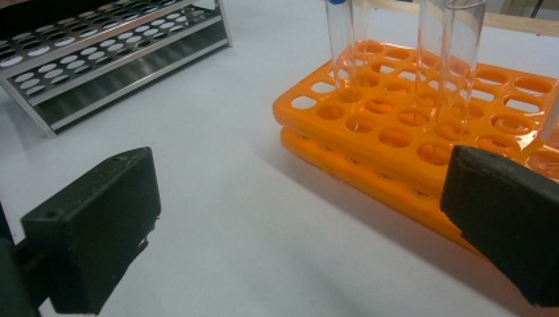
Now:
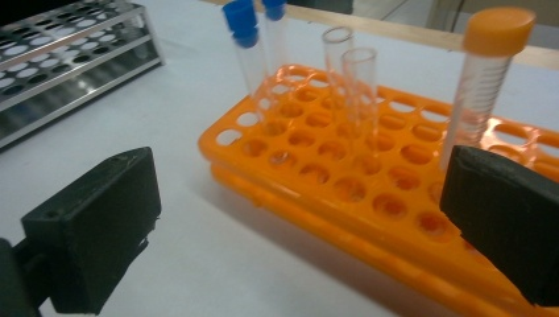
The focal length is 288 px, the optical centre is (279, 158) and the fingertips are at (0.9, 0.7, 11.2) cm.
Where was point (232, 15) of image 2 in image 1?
out of view
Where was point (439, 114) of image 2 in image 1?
[537, 87]
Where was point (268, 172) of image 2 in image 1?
[344, 136]
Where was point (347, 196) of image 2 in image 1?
[429, 162]
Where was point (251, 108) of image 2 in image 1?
[325, 77]
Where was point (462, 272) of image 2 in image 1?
out of view
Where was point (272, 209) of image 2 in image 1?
[343, 175]
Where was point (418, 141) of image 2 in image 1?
[512, 112]
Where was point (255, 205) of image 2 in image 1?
[324, 171]
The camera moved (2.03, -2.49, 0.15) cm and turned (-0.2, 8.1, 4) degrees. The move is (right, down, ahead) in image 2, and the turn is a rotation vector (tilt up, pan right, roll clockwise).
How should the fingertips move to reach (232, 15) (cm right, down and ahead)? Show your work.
Same point in image 1: out of view, so can't triangulate
Depth: about 13.7 cm
Right of the camera = (x - centre x) * depth / focal length = (232 - 279) * 13.7 / 288 = -2.2 cm
Down from the camera = (y - centre y) * depth / focal length = (15 - 158) * 13.7 / 288 = -6.8 cm
Offset = (right, down, depth) - fingertips = (-2.2, -6.8, 13.7) - (0.9, 0.7, 11.2) = (-3.1, -7.5, 2.5) cm
Would closing now pinch that exact spot? no
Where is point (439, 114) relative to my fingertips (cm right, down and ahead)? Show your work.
Same point in image 1: (537, 87)
Lens distortion: small
Corrected for the turn = (537, 87) rotated by (0.2, -8.1, -4) degrees = (467, 79)
Shift in y = 79 - 114 = -35 px
Pixels from centre = 79 - 158 = -79 px
Depth = (focal length * move down - pixels from centre * move ahead) / shift = (288 * (-2.49) - (-79) * 0.15) / (-35) = (-717.12 - (-11.85)) / (-35) = -705.27 / (-35) = 20.2 cm
Right of the camera = (x - centre x) * depth / focal length = (439 - 279) * 20.2 / 288 = 11.2 cm
Down from the camera = (y - centre y) * depth / focal length = (114 - 158) * 20.2 / 288 = -3.1 cm
Offset = (right, down, depth) - fingertips = (11.2, -3.1, 20.2) - (0.9, 0.7, 11.2) = (10.3, -3.8, 9.0) cm
Would closing now pinch that exact spot? no
